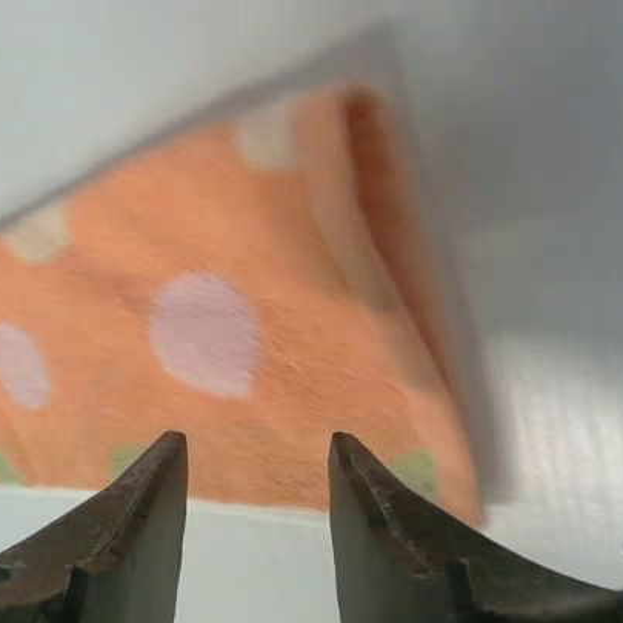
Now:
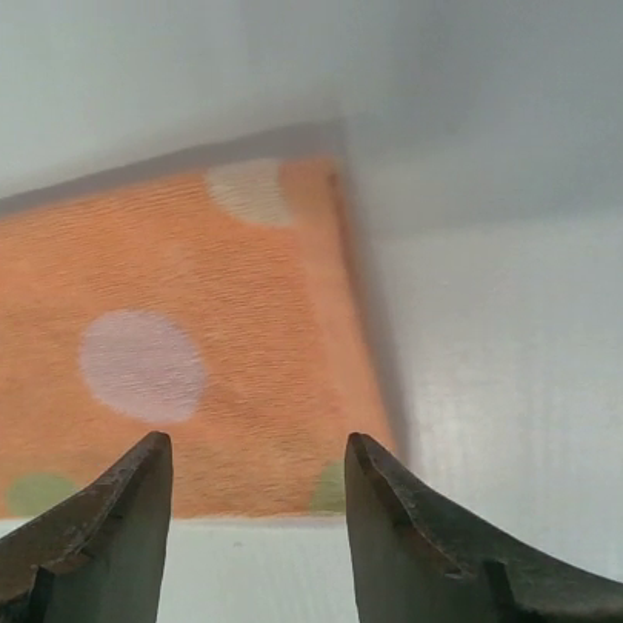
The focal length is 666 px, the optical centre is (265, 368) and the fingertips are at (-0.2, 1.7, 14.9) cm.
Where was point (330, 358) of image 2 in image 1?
[373, 326]
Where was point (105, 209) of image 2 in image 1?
[159, 167]
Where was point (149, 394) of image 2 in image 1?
[213, 366]
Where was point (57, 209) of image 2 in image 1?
[124, 170]
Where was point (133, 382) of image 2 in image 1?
[198, 352]
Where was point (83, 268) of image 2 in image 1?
[150, 230]
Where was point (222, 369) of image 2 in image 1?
[274, 338]
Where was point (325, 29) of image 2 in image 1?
out of view
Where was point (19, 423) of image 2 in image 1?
[113, 394]
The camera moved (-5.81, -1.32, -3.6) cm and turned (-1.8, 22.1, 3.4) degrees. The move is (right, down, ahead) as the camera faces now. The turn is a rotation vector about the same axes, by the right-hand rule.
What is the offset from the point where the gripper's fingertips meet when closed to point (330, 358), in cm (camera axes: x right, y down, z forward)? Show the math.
Match in image 1: (373, 326)
Lens distortion: small
Corrected for the turn = (373, 326) rotated by (1.8, -22.1, -3.4) degrees = (109, 305)
Parallax in x = 109 - 330 = -221 px
Pixels from centre = 109 - 265 = -156 px
Depth = (focal length * move right - pixels from centre * move ahead) / parallax = (666 * (-5.81) - (-156) * (-3.6)) / (-221) = (-3869.46 - 561.6) / (-221) = -4431.06 / (-221) = 20.1 cm
Right of the camera = (x - centre x) * depth / focal length = (330 - 265) * 20.1 / 666 = 2.0 cm
Down from the camera = (y - centre y) * depth / focal length = (358 - 368) * 20.1 / 666 = -0.3 cm
Offset = (right, down, depth) - fingertips = (2.0, -0.3, 20.1) - (-0.2, 1.7, 14.9) = (2.2, -2.0, 5.2) cm
Is that point where the fingertips would close? no
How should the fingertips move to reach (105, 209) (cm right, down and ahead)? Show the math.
Match in image 1: (159, 167)
Lens distortion: small
Corrected for the turn = (159, 167) rotated by (1.8, -22.1, -3.4) degrees = (-156, 126)
Parallax in x = -156 - 105 = -261 px
Pixels from centre = -156 - 265 = -421 px
Depth = (focal length * move right - pixels from centre * move ahead) / parallax = (666 * (-5.81) - (-421) * (-3.6)) / (-261) = (-3869.46 - 1515.6) / (-261) = -5385.06 / (-261) = 20.6 cm
Right of the camera = (x - centre x) * depth / focal length = (105 - 265) * 20.6 / 666 = -4.9 cm
Down from the camera = (y - centre y) * depth / focal length = (209 - 368) * 20.6 / 666 = -4.9 cm
Offset = (right, down, depth) - fingertips = (-4.9, -4.9, 20.6) - (-0.2, 1.7, 14.9) = (-4.7, -6.6, 5.7) cm
Is that point where the fingertips would close? no
